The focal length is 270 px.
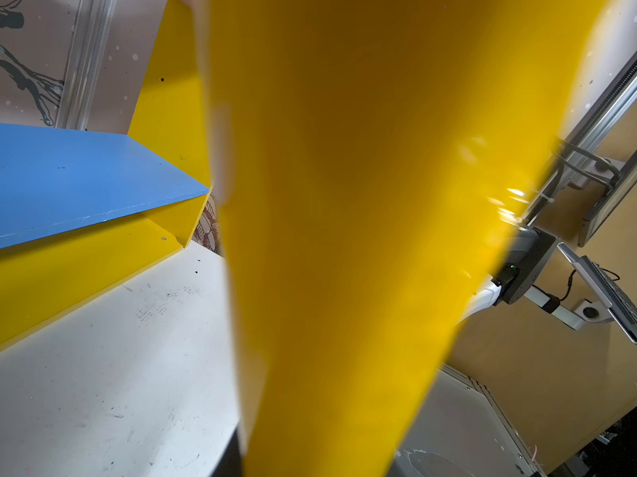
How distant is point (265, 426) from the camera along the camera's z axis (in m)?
0.071

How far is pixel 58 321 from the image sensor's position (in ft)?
1.039

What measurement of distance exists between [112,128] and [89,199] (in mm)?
446

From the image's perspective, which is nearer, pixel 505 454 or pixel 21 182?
pixel 21 182

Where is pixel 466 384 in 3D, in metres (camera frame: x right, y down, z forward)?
(0.417, 0.388, 0.796)

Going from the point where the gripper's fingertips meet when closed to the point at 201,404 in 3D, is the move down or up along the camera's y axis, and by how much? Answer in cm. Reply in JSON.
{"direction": "down", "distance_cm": 14.9}

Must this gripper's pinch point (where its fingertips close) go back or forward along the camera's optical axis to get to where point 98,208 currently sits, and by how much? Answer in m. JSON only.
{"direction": "forward", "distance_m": 0.206}

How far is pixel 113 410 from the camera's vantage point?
281 millimetres

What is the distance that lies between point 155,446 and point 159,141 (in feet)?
1.586

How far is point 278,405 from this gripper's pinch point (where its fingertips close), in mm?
21

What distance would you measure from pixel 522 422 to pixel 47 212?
1152 mm

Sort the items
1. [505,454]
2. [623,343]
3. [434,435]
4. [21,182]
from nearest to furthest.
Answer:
[21,182] < [434,435] < [505,454] < [623,343]

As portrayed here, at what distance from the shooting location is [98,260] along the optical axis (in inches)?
15.89

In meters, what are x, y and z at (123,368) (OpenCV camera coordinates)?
(-0.239, 0.149, 0.318)

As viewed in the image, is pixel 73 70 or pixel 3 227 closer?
pixel 3 227

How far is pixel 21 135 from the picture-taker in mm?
327

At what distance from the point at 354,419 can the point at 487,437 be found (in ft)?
2.539

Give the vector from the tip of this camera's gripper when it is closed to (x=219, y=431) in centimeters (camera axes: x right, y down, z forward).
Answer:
(-11.5, 17.2, 23.2)

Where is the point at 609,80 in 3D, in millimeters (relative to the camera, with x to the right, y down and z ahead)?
(584, -297, 567)

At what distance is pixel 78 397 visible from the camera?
27.2 cm

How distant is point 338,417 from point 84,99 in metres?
0.837

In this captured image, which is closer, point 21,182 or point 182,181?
point 21,182

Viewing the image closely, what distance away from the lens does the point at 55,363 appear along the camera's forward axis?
0.283m

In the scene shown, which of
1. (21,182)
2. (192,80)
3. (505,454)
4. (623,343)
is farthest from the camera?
(623,343)

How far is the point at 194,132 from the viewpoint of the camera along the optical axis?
0.509 m

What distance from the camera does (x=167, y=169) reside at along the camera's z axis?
0.495m

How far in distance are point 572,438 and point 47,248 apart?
1281 mm
